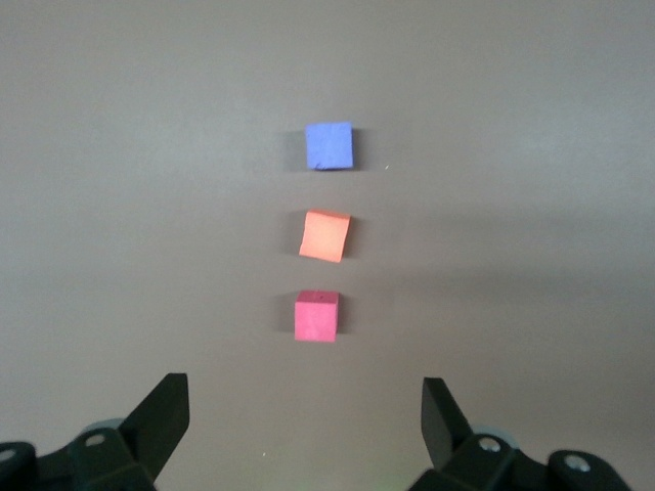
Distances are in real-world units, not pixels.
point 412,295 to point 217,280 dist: 12 inches.
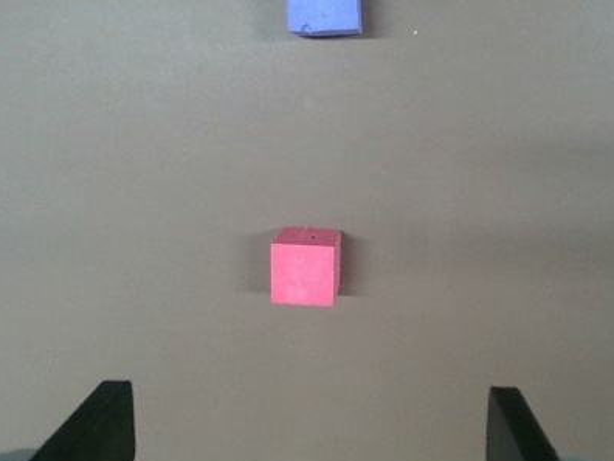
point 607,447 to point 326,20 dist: 21 inches.
